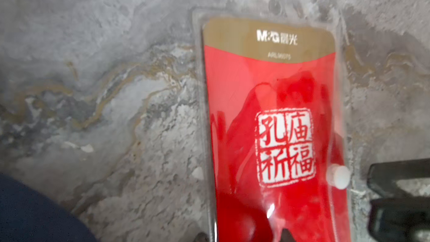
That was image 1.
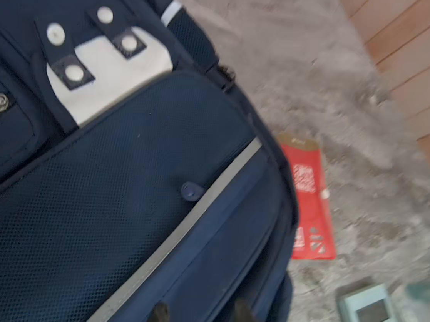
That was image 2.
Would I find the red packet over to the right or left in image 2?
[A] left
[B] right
B
